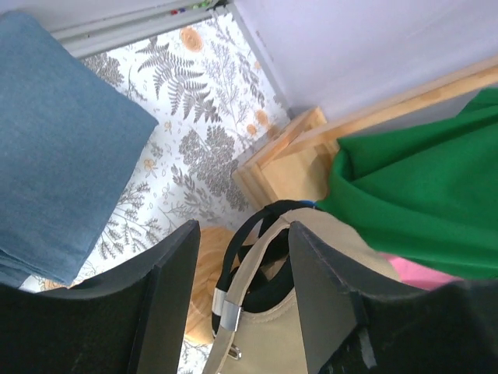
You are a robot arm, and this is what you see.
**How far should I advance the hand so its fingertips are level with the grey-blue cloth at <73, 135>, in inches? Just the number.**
6.7

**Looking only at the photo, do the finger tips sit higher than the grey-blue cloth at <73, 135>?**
no

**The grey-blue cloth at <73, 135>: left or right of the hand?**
left

